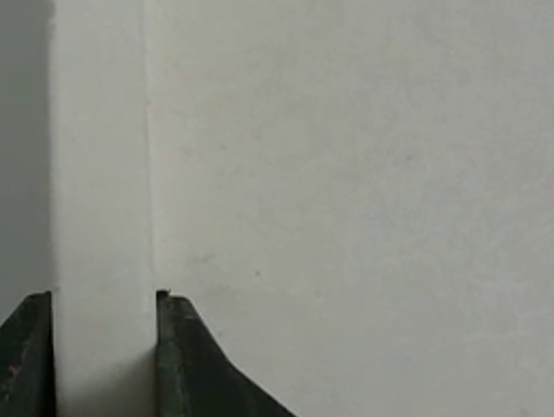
What distance is the thin white wall near column 99, row 80 from the camera at in cm? Leave out the unit.
Answer:
12.2
What distance is the point at column 552, row 356 from the camera at in cm? Leave out the unit.
Answer:
16.7
What distance is the point at column 127, row 144 from the camera at in cm? Leave out the unit.
Answer:
12.1
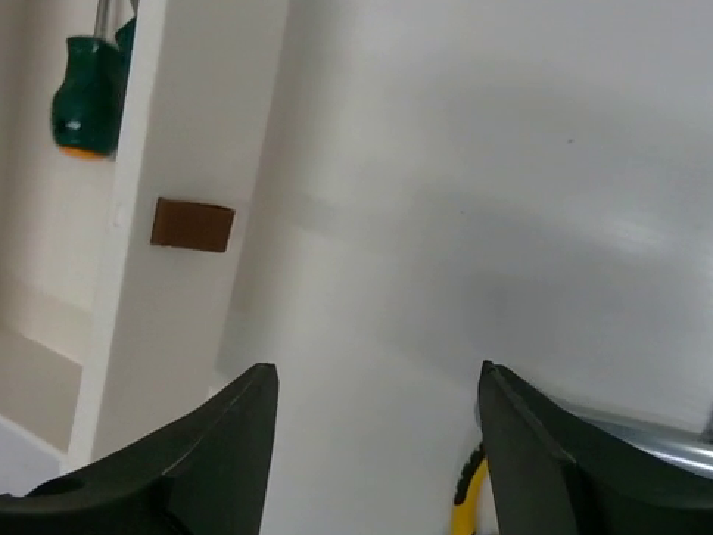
What distance is the brown label near column 193, row 224 from the camera at in cm? Leave out the unit.
Answer:
26.2
What distance is the point at column 600, row 520 from the camera at in cm? Leave out the unit.
Answer:
6.4
What distance is the point at column 386, row 109 from the camera at in cm? Leave out the unit.
Answer:
33.7
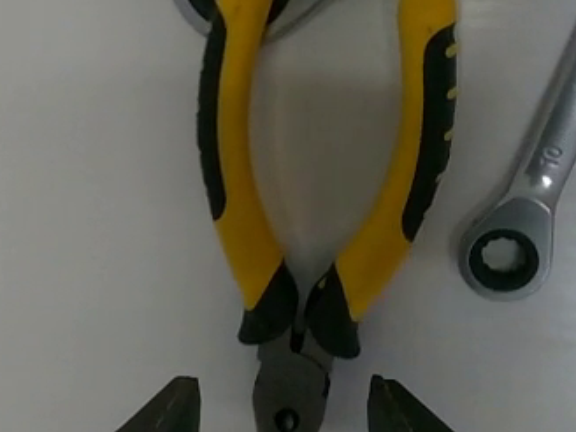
What distance is the point at column 14, row 164 from the camera at in cm? Leave out the unit.
Answer:
20.4
What distance is the yellow-handled pliers near column 376, row 257 from the camera at in cm? Leave out the unit.
Answer:
16.9
What distance is the point at column 550, row 150 from the camera at in cm? Leave out the unit.
Answer:
15.5
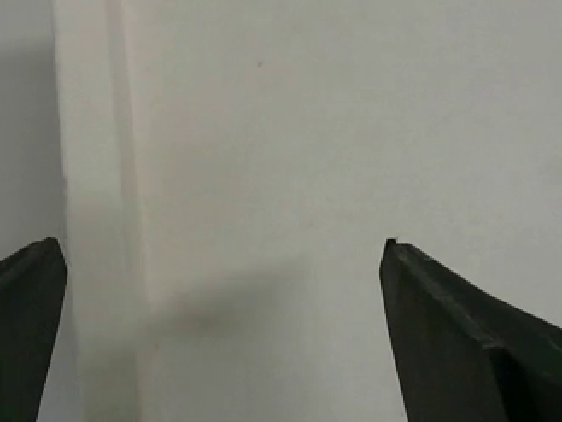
What distance is the smooth white plastic bin near column 77, row 35 from the camera at in cm? Leave out the unit.
Answer:
17.1
What distance is the point at column 301, row 359 from the camera at in cm? Leave out the unit.
Answer:
20.8
What distance is the point at column 552, row 64 from the camera at in cm? Leave out the unit.
Answer:
22.3
